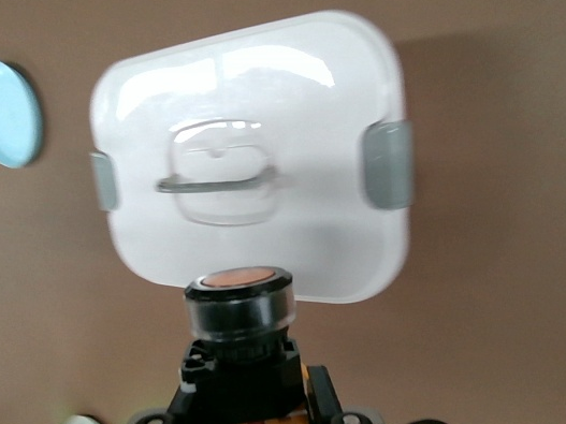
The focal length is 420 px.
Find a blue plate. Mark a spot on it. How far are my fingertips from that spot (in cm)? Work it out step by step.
Where the fingertips would meet: pixel (258, 385), depth ~ 16.4 cm
Blue plate: pixel (2, 101), depth ~ 74.4 cm
Forward = object depth - fingertip depth = 74.4 - 16.4 = 58.0 cm
Right of the fingertips ~ -50.1 cm
Down from the fingertips ~ -30.1 cm
Total distance = sqrt(forward**2 + right**2 + down**2) = sqrt(58.0**2 + (-50.1)**2 + (-30.1)**2) = 82.3 cm
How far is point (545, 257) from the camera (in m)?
0.416
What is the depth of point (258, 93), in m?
0.348
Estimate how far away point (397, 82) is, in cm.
30.4
